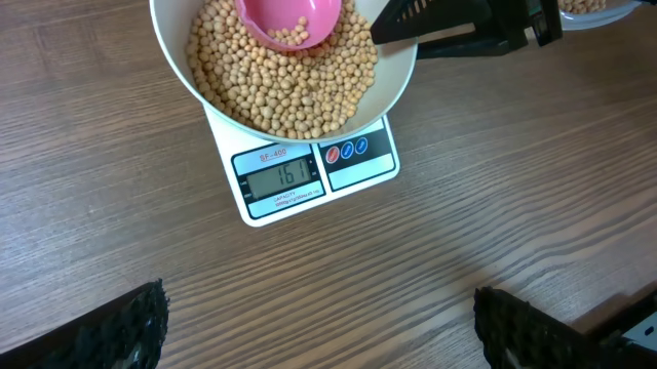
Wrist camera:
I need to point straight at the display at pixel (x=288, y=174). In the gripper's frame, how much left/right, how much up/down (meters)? You'd move 0.034 m to the left and 0.044 m down.
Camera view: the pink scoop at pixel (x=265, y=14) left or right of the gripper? Going by the photo, left.
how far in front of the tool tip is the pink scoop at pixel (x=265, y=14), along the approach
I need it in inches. About 8.4 in along the axis.
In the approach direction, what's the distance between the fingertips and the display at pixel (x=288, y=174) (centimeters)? 18.6 cm more.
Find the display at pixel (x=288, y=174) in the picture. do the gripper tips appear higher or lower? In the picture, the gripper tips appear lower than the display at pixel (x=288, y=174).
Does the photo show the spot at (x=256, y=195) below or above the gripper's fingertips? The spot at (x=256, y=195) appears above the gripper's fingertips in the photo.
